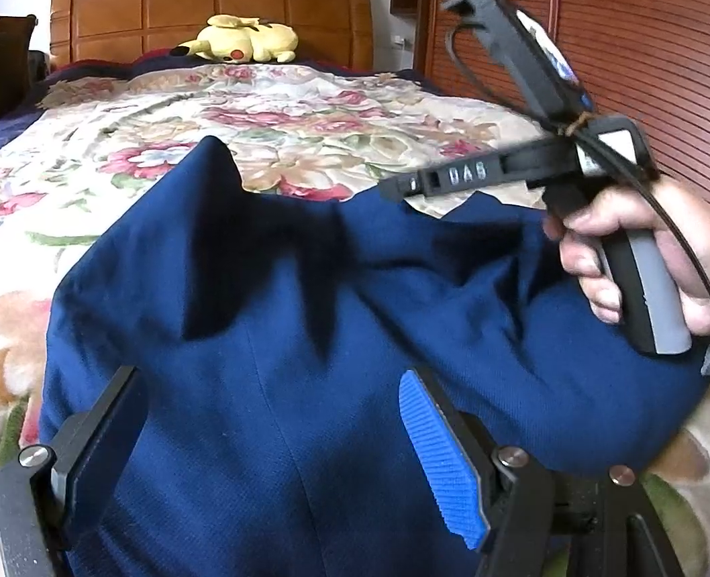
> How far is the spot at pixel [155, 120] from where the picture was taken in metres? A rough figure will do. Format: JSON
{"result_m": 0.71}
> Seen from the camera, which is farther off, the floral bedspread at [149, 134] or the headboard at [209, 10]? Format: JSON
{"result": "headboard"}
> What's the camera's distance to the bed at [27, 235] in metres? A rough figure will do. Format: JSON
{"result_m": 0.30}
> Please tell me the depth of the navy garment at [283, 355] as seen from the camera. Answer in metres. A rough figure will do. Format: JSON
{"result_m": 0.19}
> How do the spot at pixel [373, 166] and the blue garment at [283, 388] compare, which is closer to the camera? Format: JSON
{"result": "blue garment at [283, 388]"}
